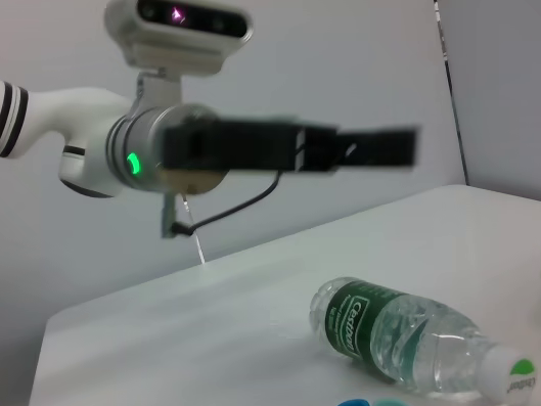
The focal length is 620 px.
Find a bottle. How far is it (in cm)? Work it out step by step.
Location: (415, 339)
Edges: (403, 384), (442, 304)
Span in pixels = √((442 − 403)² + (384 − 304)²) = 89 px
Actual span ≈ 6.0 cm
Depth = focal length × actual span / span in pixels = 620 × 6.0 / 89 = 41.8 cm
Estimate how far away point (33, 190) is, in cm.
78.3
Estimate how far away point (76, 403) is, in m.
0.538
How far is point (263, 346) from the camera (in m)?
0.550
